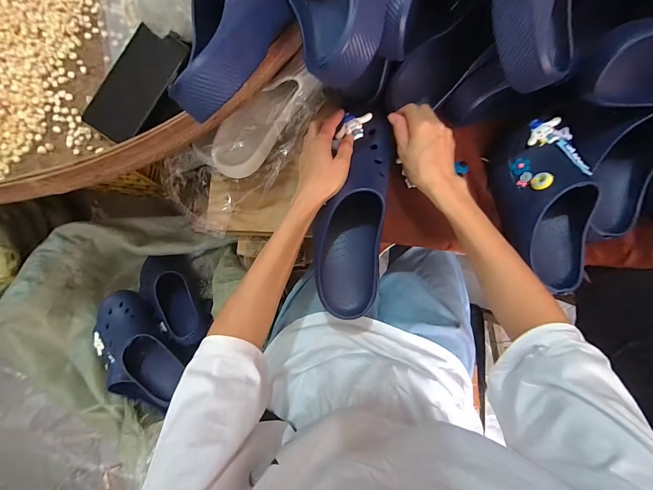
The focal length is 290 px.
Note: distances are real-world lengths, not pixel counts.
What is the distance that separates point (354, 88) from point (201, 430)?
470 mm

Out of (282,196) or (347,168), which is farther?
(282,196)

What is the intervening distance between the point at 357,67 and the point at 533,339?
0.347m

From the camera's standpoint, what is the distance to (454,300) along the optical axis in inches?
22.20

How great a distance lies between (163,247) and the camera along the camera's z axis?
2.448 ft

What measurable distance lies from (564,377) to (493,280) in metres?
0.118

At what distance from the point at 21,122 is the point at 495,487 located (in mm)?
744

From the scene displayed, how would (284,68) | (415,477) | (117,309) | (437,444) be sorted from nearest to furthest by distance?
(415,477), (437,444), (284,68), (117,309)

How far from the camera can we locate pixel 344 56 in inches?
11.18

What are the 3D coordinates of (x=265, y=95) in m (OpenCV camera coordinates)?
(-0.088, -0.213, 0.417)

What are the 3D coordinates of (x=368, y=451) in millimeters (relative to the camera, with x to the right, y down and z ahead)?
(44, 215, 306)

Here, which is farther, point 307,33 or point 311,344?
point 311,344

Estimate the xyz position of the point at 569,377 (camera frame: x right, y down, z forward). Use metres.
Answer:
(0.227, 0.124, 0.277)

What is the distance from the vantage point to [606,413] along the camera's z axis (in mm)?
245

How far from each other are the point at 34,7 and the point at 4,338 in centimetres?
76.8

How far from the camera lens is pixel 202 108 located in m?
0.293

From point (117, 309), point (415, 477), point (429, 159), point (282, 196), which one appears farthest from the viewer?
point (117, 309)

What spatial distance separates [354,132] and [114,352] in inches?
27.26

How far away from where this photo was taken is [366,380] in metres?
0.448

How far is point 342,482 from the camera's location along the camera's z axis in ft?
0.862

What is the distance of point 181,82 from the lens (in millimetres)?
272

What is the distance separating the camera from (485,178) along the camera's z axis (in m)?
0.485

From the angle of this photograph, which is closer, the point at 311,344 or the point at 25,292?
the point at 311,344
